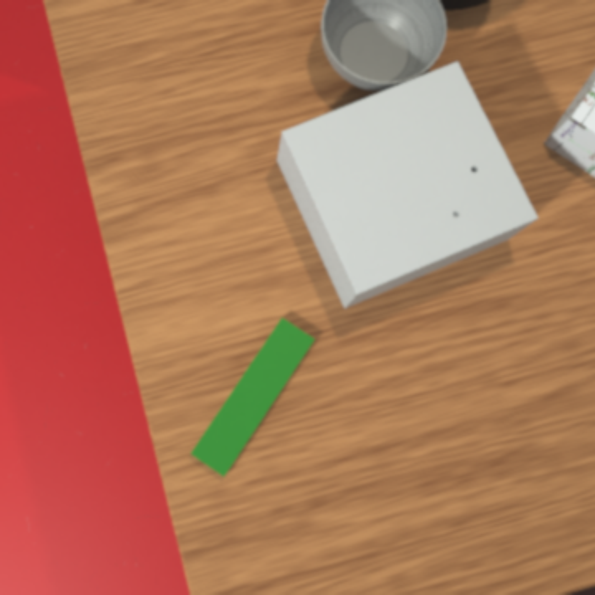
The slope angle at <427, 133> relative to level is 0°.
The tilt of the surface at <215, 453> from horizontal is 0°.
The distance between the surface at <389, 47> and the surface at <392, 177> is 0.15 m.
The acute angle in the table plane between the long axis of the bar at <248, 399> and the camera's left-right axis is 57°.
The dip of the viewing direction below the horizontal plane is 78°.
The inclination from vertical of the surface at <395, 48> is 90°.
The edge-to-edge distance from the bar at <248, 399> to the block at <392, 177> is 0.04 m.
